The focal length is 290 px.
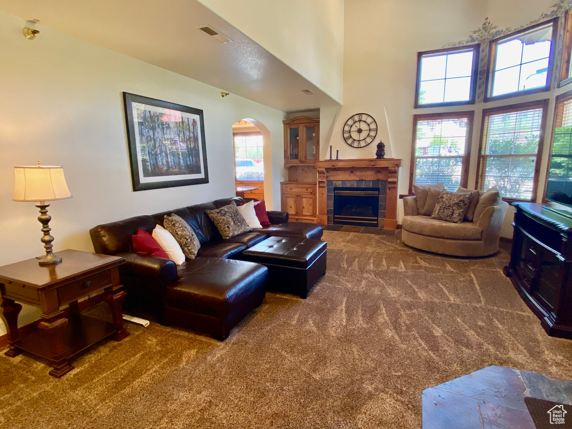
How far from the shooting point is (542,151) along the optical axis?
4273mm

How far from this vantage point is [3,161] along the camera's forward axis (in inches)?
85.0

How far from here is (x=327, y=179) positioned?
6.21 metres

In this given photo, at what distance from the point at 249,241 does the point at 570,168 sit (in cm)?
338

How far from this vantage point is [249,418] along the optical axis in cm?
158

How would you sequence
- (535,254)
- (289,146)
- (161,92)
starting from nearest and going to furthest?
(535,254) → (161,92) → (289,146)

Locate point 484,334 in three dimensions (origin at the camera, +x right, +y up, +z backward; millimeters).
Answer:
(1571, -955, -2309)

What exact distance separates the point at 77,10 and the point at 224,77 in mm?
1873

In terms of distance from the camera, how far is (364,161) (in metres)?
5.75

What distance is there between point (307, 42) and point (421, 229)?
309cm

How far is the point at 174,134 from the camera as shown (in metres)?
3.65

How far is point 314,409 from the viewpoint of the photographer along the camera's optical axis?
1632 millimetres

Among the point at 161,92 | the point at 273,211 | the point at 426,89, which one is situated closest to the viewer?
the point at 161,92

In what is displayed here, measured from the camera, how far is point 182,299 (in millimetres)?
2316

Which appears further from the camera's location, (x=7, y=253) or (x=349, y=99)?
(x=349, y=99)

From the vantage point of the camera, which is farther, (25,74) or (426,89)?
(426,89)

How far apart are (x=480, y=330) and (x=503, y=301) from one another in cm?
72

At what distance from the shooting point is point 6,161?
7.15 ft

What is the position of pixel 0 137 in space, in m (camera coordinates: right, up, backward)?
(-2.09, 0.56, -2.13)

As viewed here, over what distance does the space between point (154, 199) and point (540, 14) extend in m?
5.91

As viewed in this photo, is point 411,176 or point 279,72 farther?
point 411,176

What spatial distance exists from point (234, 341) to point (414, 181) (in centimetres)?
481

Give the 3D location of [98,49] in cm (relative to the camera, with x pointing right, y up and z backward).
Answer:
(-177, 155, -275)
